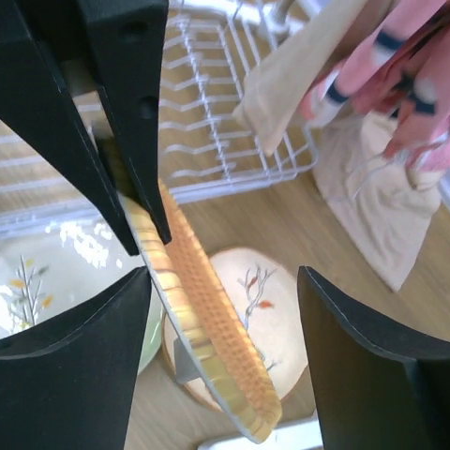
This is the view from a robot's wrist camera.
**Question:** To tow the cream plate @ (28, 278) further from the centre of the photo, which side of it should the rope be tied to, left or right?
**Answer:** left

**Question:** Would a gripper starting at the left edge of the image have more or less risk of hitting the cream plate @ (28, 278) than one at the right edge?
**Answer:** more

